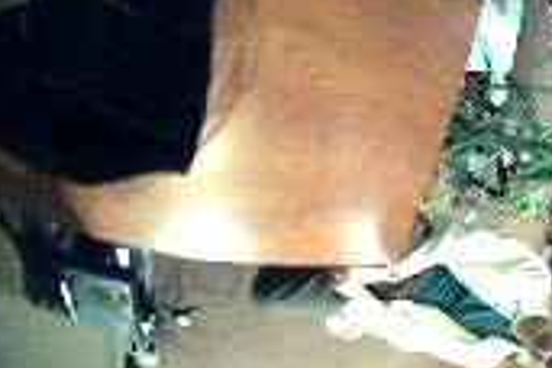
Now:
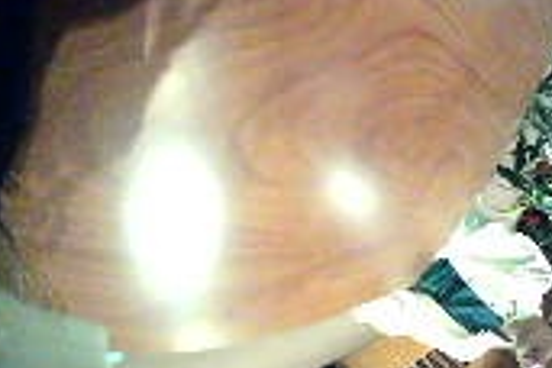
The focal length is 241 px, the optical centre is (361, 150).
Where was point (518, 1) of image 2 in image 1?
[403, 63]
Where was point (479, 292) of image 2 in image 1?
[481, 295]
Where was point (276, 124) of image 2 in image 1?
[292, 126]
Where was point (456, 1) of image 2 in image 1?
[358, 76]
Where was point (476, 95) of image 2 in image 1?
[387, 115]
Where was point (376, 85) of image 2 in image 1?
[327, 113]
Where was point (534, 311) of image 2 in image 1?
[539, 310]
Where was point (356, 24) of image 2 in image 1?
[315, 93]
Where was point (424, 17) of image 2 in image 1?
[343, 86]
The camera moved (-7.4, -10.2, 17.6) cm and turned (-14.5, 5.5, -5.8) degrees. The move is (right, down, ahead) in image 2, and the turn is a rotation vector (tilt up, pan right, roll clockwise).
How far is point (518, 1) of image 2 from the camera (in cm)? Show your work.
In image 1: (403, 63)
Lens distortion: too large to triangulate
Depth ≈ 15.2 cm
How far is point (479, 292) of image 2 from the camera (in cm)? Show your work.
In image 1: (481, 295)
Lens distortion: too large to triangulate
Depth ≈ 59.1 cm
